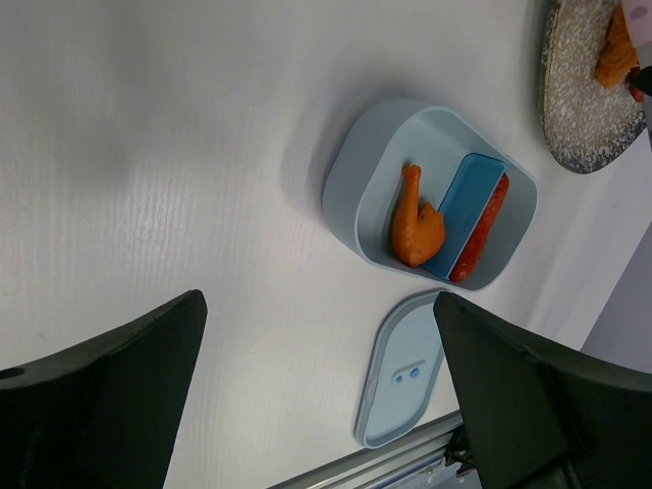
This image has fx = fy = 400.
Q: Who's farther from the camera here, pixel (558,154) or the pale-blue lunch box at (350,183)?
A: That's pixel (558,154).
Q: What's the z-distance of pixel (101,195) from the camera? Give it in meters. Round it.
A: 0.18 m from the camera.
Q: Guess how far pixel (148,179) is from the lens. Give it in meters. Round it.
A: Its depth is about 0.19 m.
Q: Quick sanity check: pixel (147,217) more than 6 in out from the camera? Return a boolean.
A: True
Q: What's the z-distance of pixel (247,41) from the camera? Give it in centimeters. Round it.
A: Around 19 cm.
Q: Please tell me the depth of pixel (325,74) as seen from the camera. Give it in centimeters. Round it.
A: About 22 cm.
